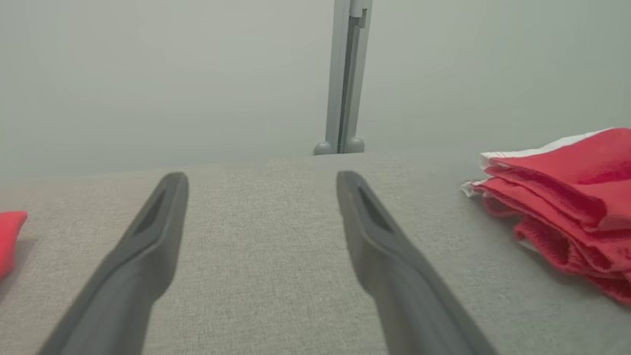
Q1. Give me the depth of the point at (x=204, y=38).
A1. Depth: 63.4 cm.

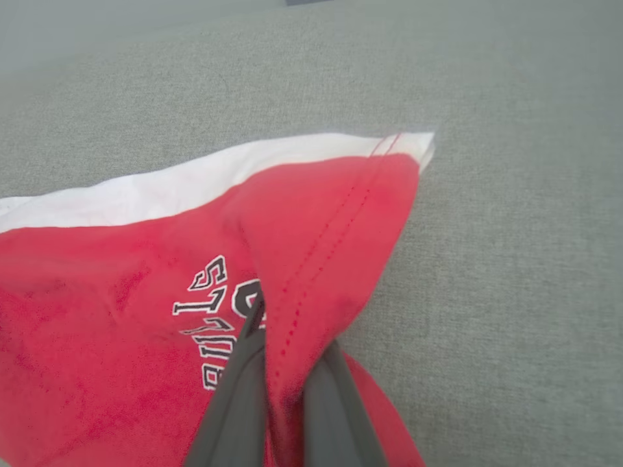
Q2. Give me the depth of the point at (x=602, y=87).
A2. Depth: 18.3 cm.

